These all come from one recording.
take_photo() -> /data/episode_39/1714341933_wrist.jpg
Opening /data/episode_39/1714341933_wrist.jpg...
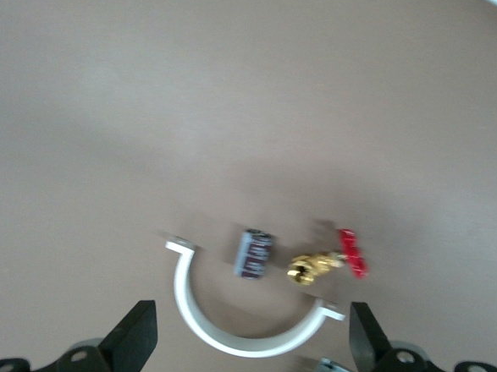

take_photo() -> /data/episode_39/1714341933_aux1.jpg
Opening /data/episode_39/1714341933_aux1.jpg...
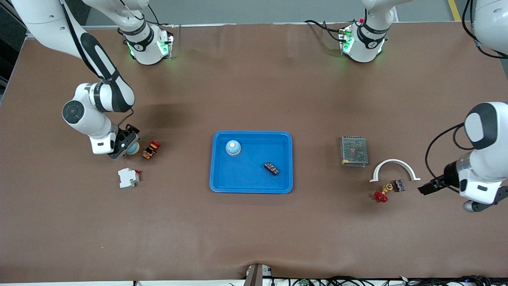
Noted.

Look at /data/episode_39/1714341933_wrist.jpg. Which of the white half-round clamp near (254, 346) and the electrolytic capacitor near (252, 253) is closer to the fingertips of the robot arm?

electrolytic capacitor

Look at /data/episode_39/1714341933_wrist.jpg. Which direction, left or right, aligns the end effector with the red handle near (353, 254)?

right

